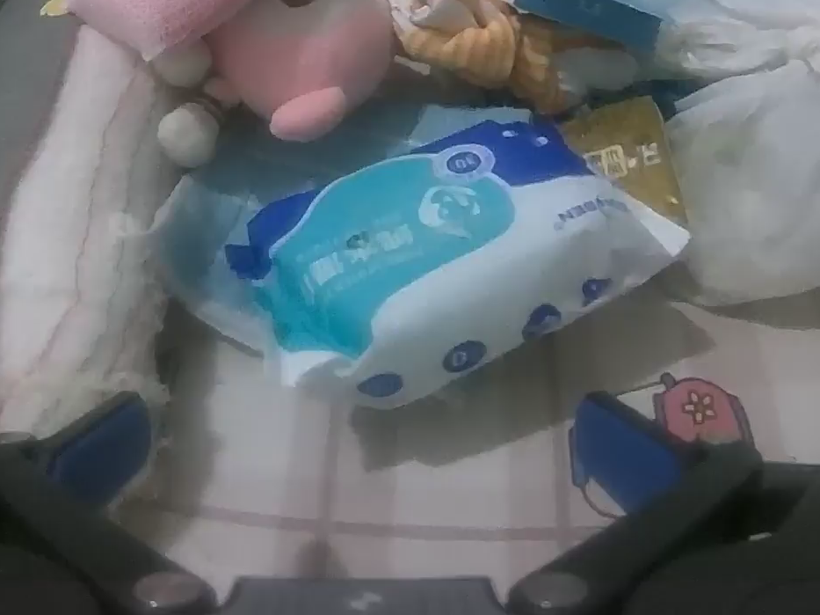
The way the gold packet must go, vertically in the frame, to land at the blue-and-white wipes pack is down.
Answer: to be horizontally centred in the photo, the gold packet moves left.
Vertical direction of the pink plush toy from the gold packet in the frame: up
